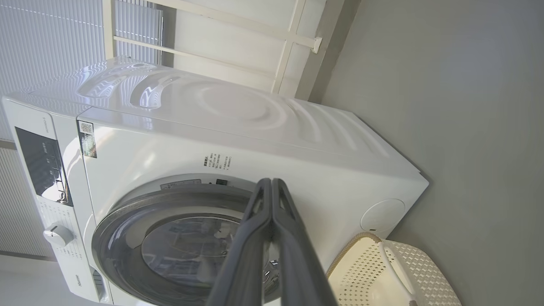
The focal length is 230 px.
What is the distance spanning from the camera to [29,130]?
32.6cm

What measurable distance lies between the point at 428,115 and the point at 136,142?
0.608 meters

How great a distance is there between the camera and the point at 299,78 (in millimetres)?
1136

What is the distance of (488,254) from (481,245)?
0.016 meters

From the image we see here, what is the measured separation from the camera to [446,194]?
451 mm

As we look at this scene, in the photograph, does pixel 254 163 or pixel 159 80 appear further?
pixel 159 80

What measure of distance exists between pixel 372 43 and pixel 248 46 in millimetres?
533

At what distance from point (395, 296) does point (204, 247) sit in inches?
18.43

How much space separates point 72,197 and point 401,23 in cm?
91.6

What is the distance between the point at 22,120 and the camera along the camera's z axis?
1.044 ft

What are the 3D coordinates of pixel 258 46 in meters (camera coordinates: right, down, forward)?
(-0.064, -0.497, 1.021)

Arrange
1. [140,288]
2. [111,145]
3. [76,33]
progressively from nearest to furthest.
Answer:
1. [111,145]
2. [140,288]
3. [76,33]

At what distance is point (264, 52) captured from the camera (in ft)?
3.401

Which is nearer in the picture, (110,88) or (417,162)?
(110,88)

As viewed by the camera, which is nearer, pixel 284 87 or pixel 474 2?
pixel 474 2

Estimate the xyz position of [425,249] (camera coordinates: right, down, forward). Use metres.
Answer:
(0.319, 0.200, 0.469)

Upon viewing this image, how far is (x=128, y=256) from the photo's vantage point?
43.9 centimetres

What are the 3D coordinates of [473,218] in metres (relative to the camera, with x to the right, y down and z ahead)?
(0.357, 0.116, 0.397)

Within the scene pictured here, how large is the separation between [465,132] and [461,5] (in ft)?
0.945

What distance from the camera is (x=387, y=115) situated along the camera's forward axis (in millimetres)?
649

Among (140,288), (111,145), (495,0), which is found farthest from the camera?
(140,288)

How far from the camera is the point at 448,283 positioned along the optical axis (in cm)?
40.9

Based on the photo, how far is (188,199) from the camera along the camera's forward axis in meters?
0.360
